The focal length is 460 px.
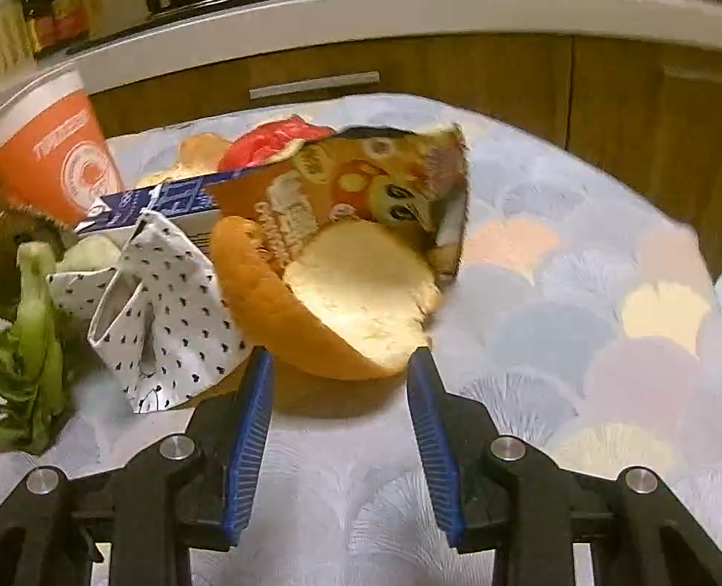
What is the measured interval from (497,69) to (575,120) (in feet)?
0.399

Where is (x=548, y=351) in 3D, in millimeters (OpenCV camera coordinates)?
(79, 26, 181)

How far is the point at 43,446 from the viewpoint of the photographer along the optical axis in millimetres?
164

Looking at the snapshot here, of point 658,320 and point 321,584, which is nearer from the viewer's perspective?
point 321,584

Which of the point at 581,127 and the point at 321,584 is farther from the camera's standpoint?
the point at 581,127

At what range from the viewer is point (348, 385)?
184 millimetres

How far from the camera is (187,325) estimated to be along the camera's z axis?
16.9 centimetres

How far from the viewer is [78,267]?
0.169 metres

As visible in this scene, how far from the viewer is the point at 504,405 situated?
0.548ft

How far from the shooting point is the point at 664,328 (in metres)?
0.178

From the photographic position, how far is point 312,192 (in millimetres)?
186

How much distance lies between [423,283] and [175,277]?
102 millimetres

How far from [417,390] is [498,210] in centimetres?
17.6

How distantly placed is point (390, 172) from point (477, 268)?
79 millimetres

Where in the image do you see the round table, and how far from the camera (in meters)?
(582, 334), 0.185 meters

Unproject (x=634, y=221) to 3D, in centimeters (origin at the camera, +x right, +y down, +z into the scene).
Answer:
(16.2, -3.9, 23.3)

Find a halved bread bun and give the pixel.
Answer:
(337, 297)

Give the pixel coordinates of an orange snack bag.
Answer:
(369, 187)

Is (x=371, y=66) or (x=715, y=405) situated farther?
(x=371, y=66)

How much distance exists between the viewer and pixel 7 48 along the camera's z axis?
1.876ft
